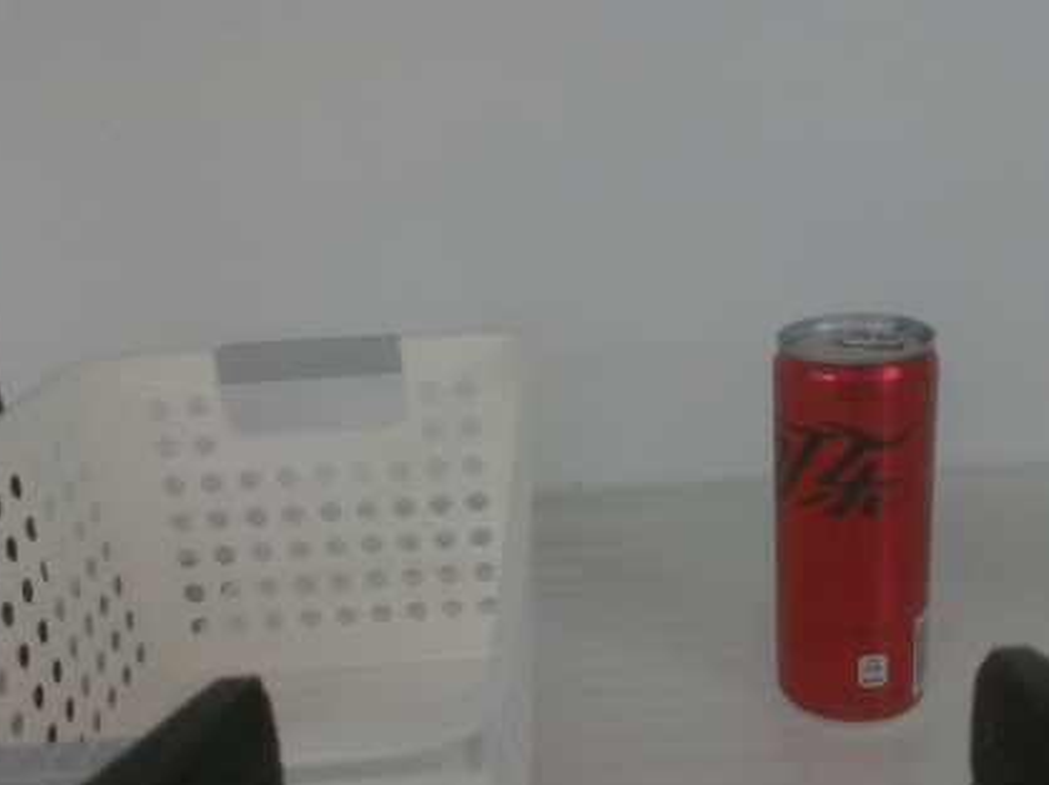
Find the real distance, not the image one, between the item at (340, 505) and the red can at (854, 517). (Unit: mm) Number only.
208
How wide does the hand have to open to take the red can at (854, 517) (mm)? Number only.
55
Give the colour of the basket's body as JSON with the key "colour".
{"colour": "white"}
wondering how long the red can at (854, 517) is
(Unit: mm) Number only.
153
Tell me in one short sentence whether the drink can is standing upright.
Yes, the can is standing upright.
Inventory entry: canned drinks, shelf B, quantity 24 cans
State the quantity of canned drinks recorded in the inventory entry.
24 cans
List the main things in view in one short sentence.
A red drink can and a white plastic basket with holes are on a pale surface, with dark gripper tips at the bottom edge.
